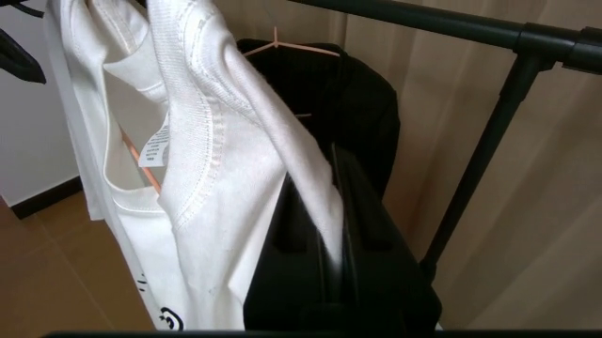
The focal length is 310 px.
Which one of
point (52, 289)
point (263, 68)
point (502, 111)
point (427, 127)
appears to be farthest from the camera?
point (52, 289)

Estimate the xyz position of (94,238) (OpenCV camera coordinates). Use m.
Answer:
(-1.001, 0.334, 1.464)

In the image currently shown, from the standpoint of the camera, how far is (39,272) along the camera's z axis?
1346 mm

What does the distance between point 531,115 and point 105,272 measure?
1.617m

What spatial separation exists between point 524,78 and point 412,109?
1.563 ft

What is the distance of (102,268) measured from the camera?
1.348 m

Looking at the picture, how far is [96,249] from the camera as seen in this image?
1.423 m

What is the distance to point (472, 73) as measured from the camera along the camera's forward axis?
61.1 centimetres

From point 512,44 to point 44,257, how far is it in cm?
186.4

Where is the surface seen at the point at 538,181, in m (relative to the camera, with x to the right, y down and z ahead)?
(0.544, 0.025, 0.686)

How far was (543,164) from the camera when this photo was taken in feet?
2.159

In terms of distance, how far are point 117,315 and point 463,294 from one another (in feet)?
4.326

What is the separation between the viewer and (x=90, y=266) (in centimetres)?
135.9

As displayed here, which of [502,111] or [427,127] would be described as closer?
[502,111]

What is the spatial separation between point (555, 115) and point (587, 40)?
1.461ft

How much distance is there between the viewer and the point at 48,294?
127.1 cm

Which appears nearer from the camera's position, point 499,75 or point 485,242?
point 499,75

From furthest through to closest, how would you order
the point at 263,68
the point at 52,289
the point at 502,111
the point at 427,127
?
1. the point at 52,289
2. the point at 427,127
3. the point at 263,68
4. the point at 502,111

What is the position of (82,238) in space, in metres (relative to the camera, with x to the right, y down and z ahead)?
(-1.064, 0.335, 1.467)

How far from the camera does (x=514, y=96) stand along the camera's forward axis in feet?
0.932

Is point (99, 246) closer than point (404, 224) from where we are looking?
No

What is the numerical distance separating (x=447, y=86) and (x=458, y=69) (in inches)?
1.81

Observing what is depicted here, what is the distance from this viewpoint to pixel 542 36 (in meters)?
0.251
